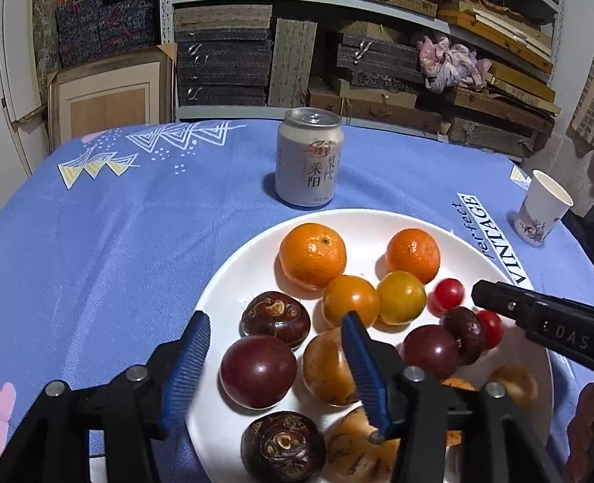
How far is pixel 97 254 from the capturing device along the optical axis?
220mm

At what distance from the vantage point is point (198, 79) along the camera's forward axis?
104.3cm

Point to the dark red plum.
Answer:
(258, 378)

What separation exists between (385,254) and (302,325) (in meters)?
0.110

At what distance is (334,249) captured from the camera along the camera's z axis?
0.193 meters

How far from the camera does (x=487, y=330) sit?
0.564ft

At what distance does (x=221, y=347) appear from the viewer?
160 mm

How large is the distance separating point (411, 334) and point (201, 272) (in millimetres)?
162

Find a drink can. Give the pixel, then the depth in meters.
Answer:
[309,163], 0.264 meters

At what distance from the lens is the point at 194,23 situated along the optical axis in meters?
0.876

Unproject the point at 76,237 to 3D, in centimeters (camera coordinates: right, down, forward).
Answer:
(-22.0, -0.4, 23.1)

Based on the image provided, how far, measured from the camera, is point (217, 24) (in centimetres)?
89.2

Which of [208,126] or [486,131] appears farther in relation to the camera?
[486,131]

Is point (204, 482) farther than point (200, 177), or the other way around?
point (200, 177)

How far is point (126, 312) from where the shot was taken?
0.609ft

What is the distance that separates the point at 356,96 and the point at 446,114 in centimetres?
44.3

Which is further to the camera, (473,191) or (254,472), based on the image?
(473,191)

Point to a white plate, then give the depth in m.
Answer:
[232, 274], 0.185 m

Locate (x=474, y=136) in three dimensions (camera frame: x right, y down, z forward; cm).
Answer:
(83.9, -48.7, 111.5)

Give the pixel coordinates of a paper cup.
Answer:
(543, 207)

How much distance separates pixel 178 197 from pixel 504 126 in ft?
4.919
